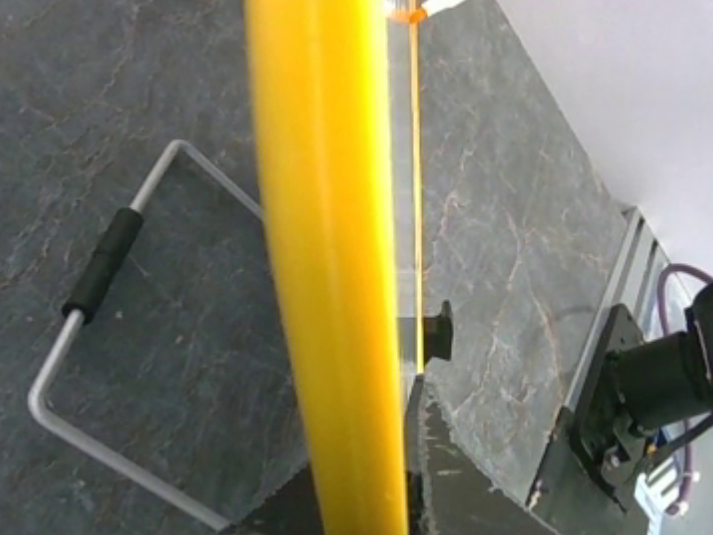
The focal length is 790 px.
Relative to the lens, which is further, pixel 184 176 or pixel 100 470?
pixel 184 176

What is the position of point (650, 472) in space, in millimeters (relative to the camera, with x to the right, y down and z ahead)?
(219, 153, 565)

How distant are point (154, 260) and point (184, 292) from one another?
17 mm

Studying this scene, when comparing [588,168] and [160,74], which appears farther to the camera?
[588,168]

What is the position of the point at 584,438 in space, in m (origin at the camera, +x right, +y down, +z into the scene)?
(0.150, 0.113, 0.504)

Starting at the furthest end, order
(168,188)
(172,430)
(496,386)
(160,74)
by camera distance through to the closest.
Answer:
1. (496,386)
2. (160,74)
3. (168,188)
4. (172,430)

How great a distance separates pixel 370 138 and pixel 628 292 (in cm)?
70.3

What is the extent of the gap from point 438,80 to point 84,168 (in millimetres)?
336

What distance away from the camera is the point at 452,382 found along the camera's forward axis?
1.418 feet

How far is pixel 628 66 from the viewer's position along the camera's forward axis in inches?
29.79

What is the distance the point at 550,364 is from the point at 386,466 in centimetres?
48.9

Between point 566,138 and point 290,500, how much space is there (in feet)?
2.309

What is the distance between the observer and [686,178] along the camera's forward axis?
2.568 feet

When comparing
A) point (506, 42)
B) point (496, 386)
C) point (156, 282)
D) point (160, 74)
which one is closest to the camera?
point (156, 282)

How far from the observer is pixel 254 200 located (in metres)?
0.370

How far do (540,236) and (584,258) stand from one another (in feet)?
0.252

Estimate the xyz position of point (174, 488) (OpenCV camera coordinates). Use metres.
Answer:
(-0.063, 0.077, 0.274)

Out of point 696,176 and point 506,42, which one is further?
point 696,176

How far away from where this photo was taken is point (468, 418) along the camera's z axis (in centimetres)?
43.1

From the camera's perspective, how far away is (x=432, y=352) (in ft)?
1.304

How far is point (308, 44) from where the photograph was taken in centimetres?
4.9

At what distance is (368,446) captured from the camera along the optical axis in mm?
62

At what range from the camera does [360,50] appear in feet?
0.163
